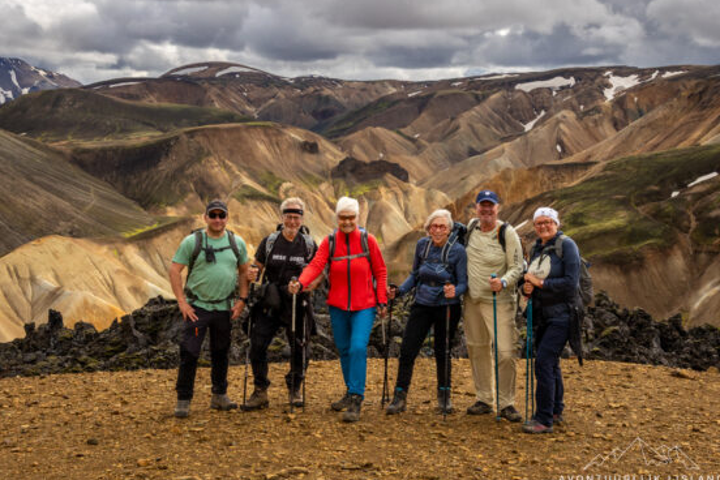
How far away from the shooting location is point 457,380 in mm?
11330

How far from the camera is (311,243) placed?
8.62m

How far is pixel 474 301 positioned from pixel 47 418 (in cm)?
601

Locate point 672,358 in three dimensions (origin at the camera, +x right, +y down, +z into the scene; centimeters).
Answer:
(760, 287, 1580)

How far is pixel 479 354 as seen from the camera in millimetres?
8523

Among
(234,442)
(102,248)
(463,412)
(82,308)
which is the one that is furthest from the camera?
(102,248)

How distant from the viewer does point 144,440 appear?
305 inches

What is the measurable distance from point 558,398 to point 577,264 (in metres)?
1.92

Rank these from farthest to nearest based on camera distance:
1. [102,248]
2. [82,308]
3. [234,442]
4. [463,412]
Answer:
[102,248] > [82,308] > [463,412] > [234,442]

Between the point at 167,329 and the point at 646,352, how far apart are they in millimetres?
11661

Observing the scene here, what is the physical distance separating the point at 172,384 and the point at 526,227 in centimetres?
5960

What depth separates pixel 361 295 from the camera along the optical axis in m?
8.19

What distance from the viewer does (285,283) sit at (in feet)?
28.0

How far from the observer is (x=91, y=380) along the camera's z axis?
1138 cm

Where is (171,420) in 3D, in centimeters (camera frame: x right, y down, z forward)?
(-245, 235, 844)

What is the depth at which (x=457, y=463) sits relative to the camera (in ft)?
22.8

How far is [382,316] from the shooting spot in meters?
8.47

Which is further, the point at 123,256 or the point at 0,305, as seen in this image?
the point at 123,256

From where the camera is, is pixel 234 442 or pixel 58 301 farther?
pixel 58 301

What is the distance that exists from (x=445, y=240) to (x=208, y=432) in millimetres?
3752

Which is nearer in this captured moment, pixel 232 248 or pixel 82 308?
pixel 232 248

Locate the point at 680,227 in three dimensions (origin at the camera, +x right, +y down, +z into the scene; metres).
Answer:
(29.67, -1.15, 60.02)

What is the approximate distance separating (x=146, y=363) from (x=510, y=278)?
8474 mm
